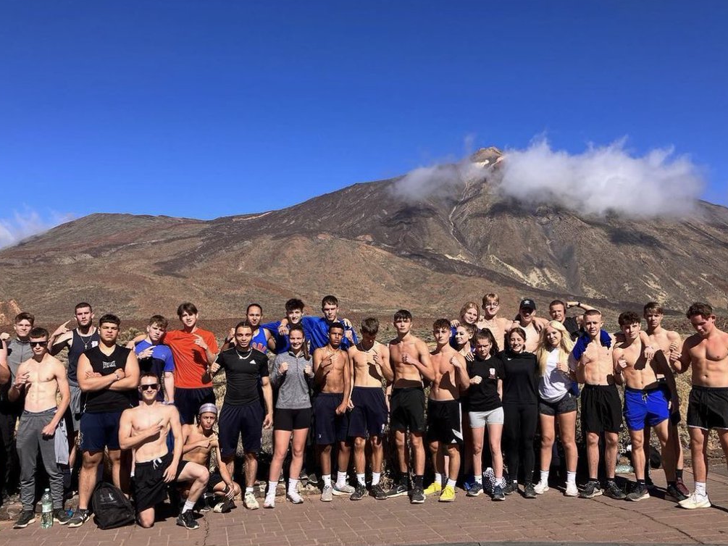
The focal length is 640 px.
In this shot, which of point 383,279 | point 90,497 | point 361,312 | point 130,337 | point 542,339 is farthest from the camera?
point 383,279

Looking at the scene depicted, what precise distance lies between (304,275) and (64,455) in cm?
6120

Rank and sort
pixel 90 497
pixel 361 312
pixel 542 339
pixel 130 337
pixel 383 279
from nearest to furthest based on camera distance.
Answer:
pixel 90 497, pixel 542 339, pixel 130 337, pixel 361 312, pixel 383 279

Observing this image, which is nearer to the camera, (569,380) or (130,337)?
(569,380)

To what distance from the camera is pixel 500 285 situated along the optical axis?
65816 millimetres

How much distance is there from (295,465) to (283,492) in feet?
1.26

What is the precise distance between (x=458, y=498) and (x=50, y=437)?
12.3ft

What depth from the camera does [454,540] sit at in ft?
15.8

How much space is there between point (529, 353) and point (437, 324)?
3.22 feet

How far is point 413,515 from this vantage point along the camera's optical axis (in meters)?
5.50

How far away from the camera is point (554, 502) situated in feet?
19.3

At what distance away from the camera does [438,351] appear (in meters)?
6.52

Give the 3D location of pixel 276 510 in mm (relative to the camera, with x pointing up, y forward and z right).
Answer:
(-2151, 5759, -792)

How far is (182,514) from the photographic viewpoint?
532 cm

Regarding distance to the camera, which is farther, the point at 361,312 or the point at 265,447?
the point at 361,312

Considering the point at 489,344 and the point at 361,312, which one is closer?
the point at 489,344

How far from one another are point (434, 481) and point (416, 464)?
1.65ft

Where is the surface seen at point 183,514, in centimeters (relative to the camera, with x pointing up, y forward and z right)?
(-203, 533, -151)

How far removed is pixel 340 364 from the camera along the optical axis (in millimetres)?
6391

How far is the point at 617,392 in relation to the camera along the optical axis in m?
6.37

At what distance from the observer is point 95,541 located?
4947 millimetres

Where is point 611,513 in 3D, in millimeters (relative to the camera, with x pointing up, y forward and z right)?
(-2048, 5490, 2096)

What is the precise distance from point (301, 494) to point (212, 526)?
3.73 ft
